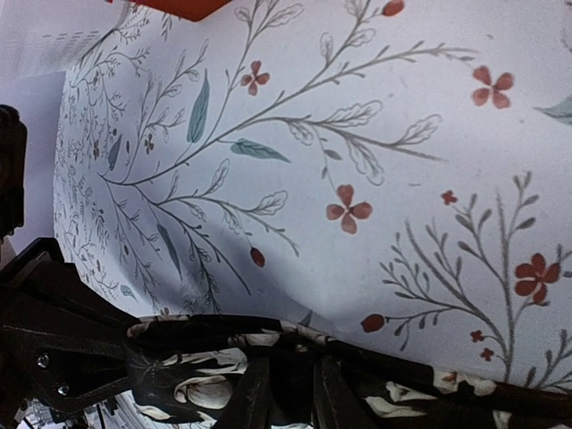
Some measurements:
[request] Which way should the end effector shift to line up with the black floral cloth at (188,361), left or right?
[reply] The black floral cloth at (188,361)? left.
